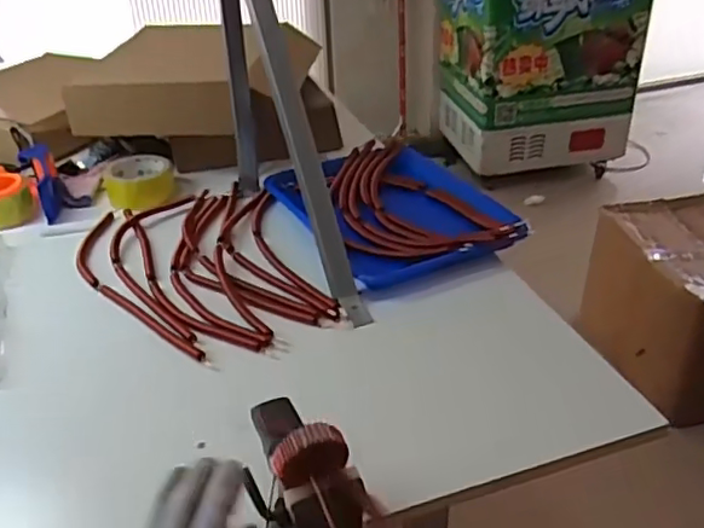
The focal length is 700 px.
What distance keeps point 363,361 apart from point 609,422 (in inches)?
9.69

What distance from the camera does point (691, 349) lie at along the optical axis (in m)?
1.444

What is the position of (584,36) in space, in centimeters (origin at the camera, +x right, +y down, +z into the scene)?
(72.8, -71.0, 220.2)

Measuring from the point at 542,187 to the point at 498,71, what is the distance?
0.498 meters

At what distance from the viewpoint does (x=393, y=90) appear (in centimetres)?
264.0

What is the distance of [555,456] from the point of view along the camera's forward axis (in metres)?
0.629

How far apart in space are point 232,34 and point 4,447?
55.4cm

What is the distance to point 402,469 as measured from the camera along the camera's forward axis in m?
0.651

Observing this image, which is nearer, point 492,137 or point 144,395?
point 144,395

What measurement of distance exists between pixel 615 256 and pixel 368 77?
138.6 cm

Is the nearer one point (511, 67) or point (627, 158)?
point (511, 67)

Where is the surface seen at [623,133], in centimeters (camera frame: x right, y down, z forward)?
(93.6, -45.0, 242.0)

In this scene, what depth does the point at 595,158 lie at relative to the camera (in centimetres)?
245.4

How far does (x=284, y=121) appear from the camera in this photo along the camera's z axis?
788 mm

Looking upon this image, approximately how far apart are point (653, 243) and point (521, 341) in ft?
3.245

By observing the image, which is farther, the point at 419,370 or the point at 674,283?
the point at 674,283

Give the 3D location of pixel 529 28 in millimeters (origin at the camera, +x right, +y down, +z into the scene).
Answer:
(549, -730, 2185)

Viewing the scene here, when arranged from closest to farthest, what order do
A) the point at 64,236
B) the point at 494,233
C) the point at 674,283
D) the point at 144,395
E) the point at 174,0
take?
the point at 144,395 → the point at 494,233 → the point at 64,236 → the point at 674,283 → the point at 174,0

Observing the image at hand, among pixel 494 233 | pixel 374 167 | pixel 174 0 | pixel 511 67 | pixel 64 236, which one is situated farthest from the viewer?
pixel 174 0

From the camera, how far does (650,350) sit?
5.108 feet

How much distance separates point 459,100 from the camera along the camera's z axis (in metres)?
2.497

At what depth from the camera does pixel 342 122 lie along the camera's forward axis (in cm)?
119.8

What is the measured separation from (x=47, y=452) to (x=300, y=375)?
24.9 centimetres
